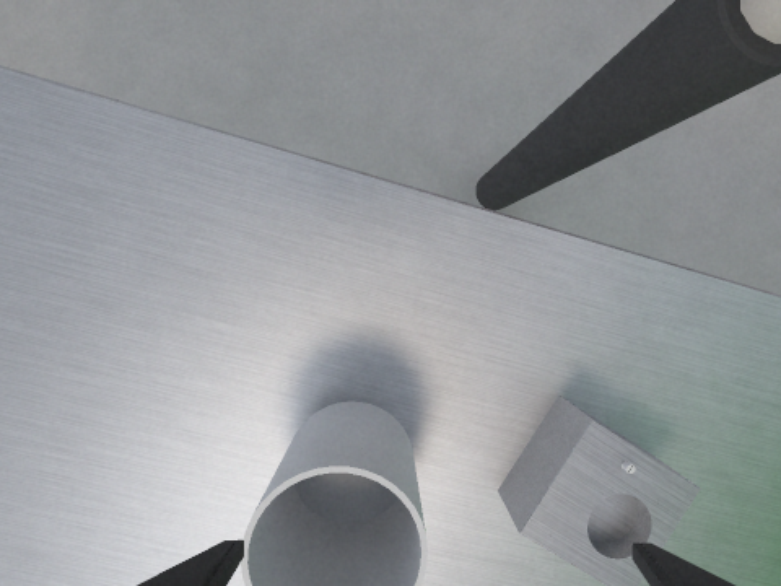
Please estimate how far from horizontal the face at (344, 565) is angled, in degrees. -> 90
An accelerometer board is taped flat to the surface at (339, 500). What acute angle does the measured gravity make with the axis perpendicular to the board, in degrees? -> 0
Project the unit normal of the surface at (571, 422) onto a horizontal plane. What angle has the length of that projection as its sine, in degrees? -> 90
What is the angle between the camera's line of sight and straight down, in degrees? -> 3
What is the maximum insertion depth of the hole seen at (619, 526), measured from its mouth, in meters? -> 0.018
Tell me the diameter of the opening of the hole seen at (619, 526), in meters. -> 0.039
